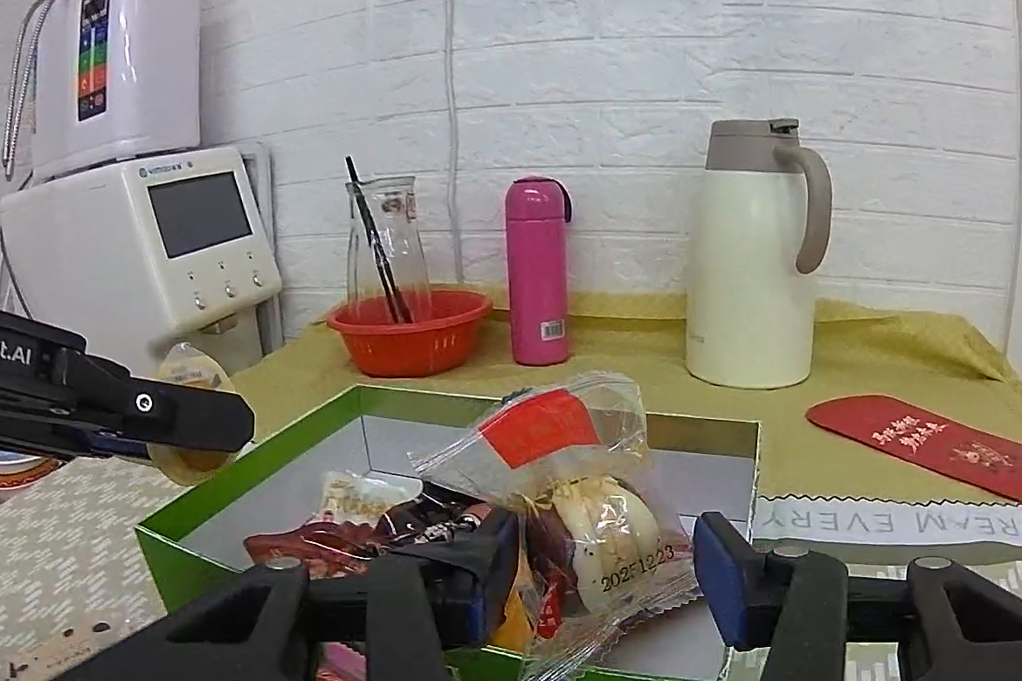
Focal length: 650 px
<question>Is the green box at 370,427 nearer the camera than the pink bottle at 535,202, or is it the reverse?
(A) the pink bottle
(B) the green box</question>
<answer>(B)</answer>
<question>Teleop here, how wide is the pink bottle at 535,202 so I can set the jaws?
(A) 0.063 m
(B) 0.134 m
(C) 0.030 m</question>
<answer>(A)</answer>
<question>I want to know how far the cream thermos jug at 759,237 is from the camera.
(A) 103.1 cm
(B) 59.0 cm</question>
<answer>(B)</answer>
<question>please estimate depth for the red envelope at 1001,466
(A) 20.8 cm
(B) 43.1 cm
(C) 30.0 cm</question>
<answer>(B)</answer>
